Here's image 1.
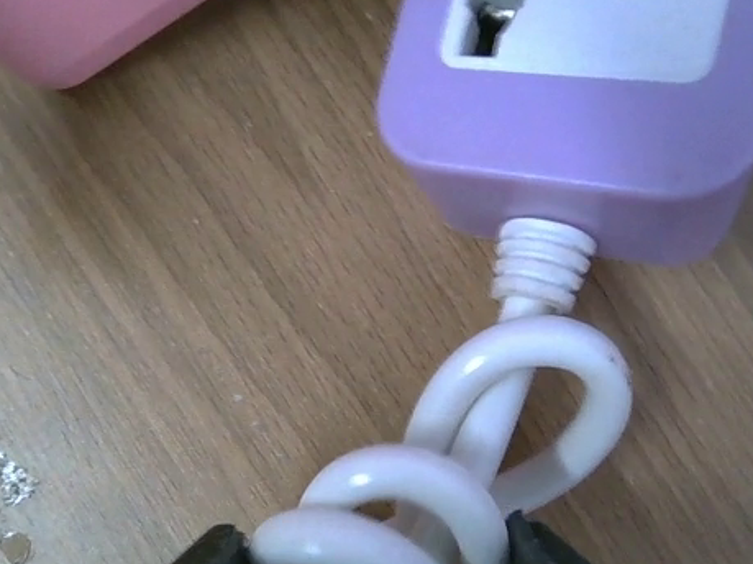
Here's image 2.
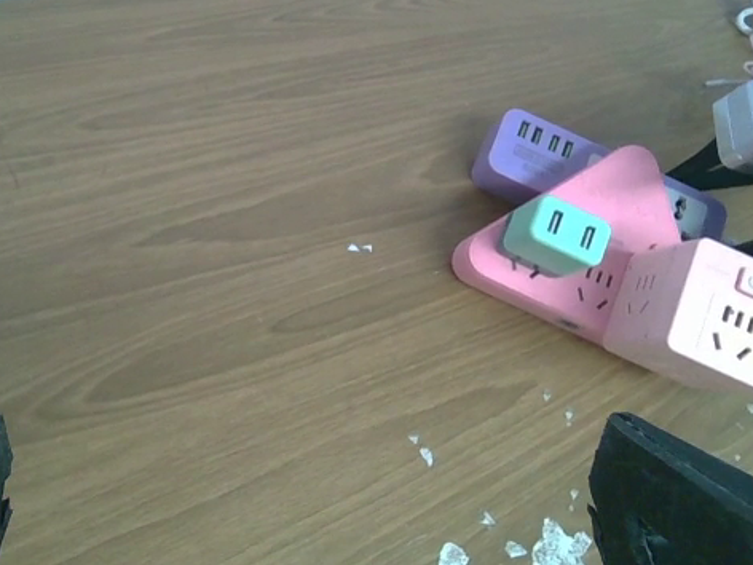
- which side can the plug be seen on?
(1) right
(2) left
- 1
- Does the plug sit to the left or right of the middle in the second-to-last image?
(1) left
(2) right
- 2
